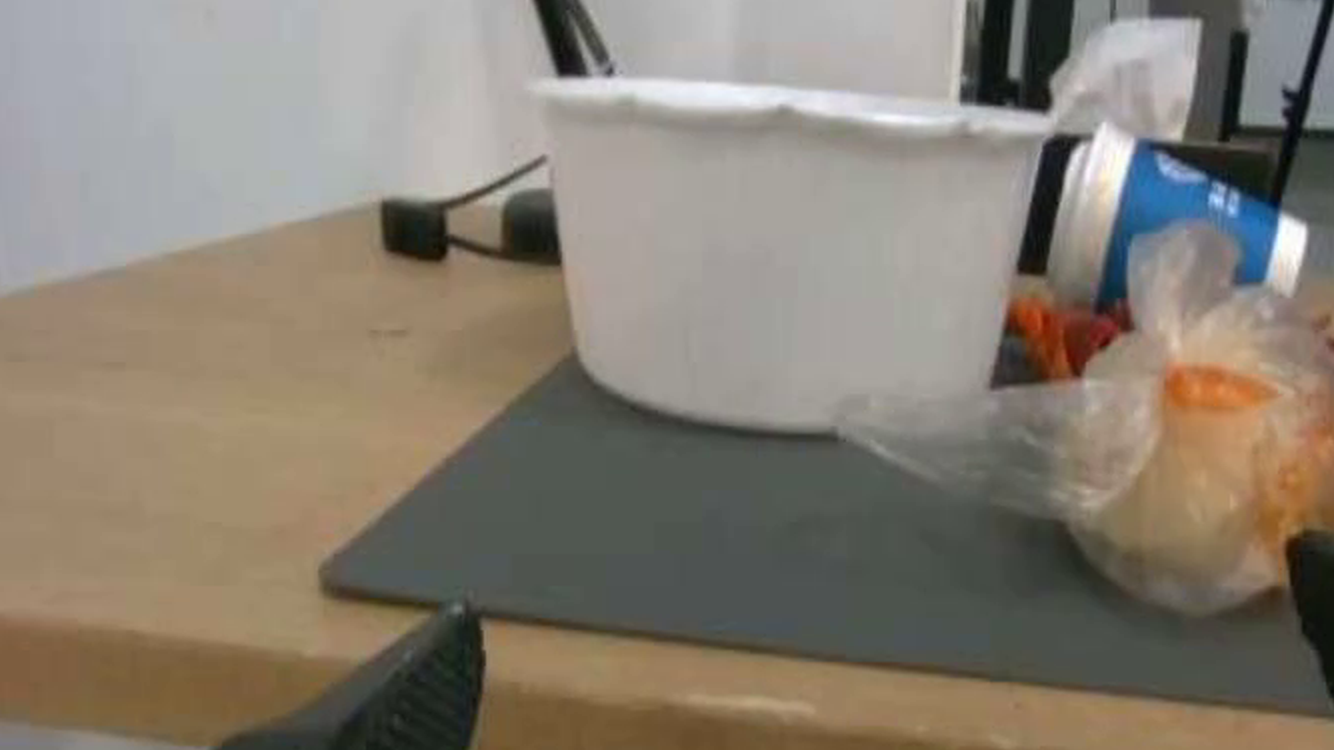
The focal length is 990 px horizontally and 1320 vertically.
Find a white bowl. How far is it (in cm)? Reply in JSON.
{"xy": [781, 253], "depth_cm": 34.6}
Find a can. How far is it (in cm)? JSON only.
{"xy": [1121, 193], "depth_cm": 51.7}
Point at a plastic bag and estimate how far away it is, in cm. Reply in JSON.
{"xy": [1195, 449], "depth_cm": 25.7}
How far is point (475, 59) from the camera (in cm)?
84.9
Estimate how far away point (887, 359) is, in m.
0.37
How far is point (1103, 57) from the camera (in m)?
0.73
